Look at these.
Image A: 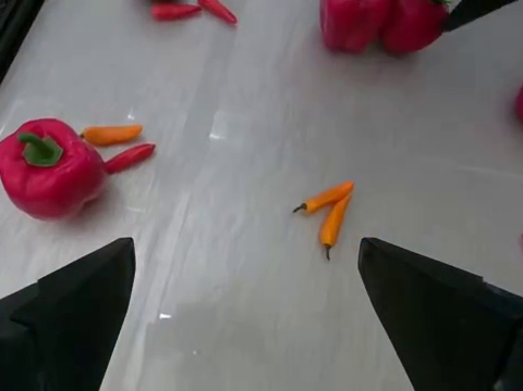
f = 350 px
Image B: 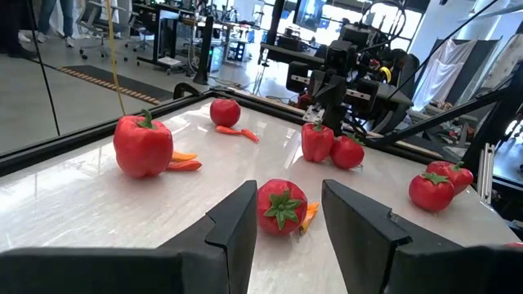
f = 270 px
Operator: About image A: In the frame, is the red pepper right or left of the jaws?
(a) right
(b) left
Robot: (b) left
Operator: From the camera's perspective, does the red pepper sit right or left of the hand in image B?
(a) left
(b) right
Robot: (a) left
